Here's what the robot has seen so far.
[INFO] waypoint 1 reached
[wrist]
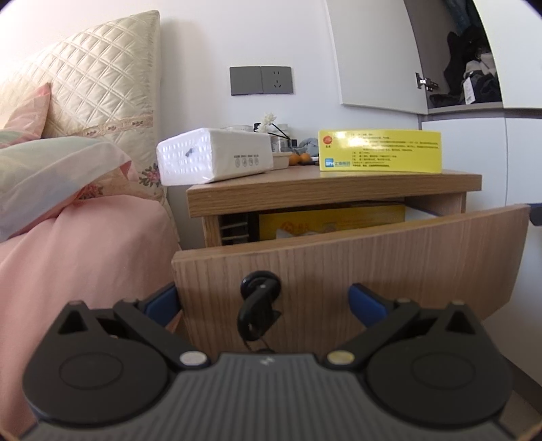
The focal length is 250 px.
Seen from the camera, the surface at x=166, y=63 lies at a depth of 52.9 cm.
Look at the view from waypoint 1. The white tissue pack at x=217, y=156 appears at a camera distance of 24.2 cm.
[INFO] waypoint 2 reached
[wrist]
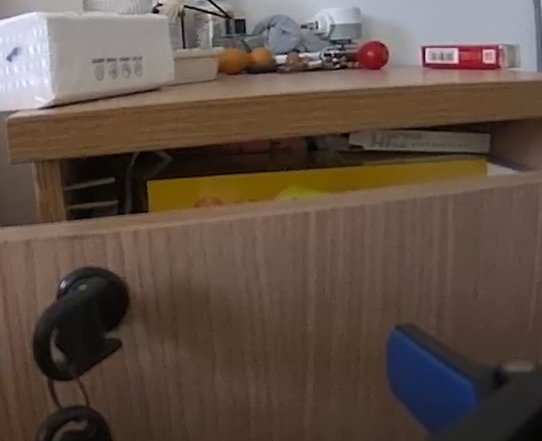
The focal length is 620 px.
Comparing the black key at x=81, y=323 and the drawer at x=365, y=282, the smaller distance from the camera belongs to the black key.
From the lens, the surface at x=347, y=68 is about 61.3 cm away.
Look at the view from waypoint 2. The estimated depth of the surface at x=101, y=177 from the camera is 37.1 cm.
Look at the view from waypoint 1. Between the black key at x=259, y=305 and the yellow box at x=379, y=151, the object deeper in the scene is the yellow box.
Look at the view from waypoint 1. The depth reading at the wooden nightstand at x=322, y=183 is 22.5 cm.
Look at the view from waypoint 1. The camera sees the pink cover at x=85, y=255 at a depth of 18.4 cm.
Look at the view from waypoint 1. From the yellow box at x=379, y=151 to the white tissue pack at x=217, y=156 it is 18.9 cm.
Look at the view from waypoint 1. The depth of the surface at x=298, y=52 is 58.8 cm.
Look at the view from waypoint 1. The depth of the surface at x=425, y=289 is 15.4 cm.
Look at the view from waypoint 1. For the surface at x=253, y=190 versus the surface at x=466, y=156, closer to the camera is the surface at x=253, y=190.
